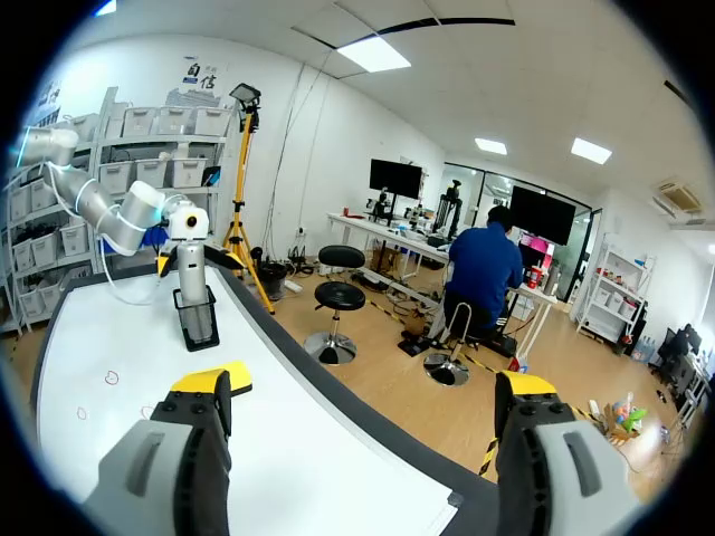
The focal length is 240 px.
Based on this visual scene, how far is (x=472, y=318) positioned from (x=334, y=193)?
263.3cm

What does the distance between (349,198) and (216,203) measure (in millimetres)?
2082

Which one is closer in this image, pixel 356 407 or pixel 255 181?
pixel 356 407

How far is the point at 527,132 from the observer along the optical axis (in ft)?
7.810

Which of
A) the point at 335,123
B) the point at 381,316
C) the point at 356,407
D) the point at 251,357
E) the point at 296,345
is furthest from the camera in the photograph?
the point at 335,123

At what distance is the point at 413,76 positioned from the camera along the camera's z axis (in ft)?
6.641

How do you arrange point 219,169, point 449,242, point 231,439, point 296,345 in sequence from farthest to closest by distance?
1. point 449,242
2. point 219,169
3. point 296,345
4. point 231,439

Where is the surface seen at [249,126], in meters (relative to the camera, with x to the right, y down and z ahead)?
(-0.924, -1.196, 1.481)

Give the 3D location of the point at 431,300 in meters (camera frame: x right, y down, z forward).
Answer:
(0.703, 0.281, 2.333)

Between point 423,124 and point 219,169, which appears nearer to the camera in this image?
point 219,169

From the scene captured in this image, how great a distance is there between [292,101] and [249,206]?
1.361 m

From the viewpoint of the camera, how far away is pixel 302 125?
239.8 centimetres

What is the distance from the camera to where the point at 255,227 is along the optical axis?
2.506 meters

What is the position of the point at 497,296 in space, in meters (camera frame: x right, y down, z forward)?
(0.780, 0.133, 1.204)

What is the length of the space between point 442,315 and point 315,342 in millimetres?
1052

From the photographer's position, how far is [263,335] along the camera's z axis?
44.6 centimetres

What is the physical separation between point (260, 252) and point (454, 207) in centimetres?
336.7

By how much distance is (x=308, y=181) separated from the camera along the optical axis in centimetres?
282.5

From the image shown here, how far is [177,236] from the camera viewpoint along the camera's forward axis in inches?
13.53

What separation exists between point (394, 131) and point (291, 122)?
209.4 cm

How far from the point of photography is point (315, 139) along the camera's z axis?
2618 millimetres

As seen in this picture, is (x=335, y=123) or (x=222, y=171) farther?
(x=335, y=123)

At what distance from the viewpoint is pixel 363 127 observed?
121.96 inches
